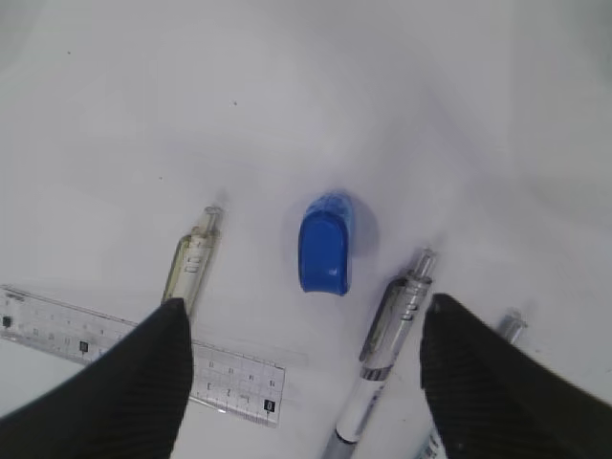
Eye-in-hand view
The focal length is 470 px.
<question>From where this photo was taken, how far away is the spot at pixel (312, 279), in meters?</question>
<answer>0.177</answer>
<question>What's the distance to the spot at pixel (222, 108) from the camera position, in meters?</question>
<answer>0.205</answer>
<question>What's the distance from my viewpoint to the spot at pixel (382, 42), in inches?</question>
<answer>7.4</answer>
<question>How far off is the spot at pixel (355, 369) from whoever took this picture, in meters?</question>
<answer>0.215</answer>
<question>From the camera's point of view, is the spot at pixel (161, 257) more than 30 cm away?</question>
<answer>No.</answer>
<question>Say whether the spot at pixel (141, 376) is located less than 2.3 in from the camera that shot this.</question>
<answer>No.</answer>
